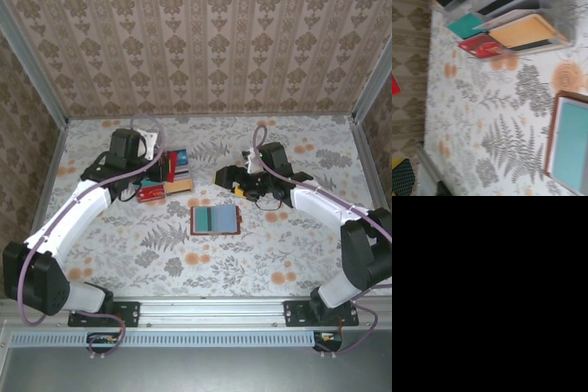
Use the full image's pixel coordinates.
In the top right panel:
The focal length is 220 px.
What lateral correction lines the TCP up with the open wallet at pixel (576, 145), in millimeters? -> right 68 mm
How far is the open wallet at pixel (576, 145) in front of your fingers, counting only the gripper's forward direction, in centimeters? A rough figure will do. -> 11 cm
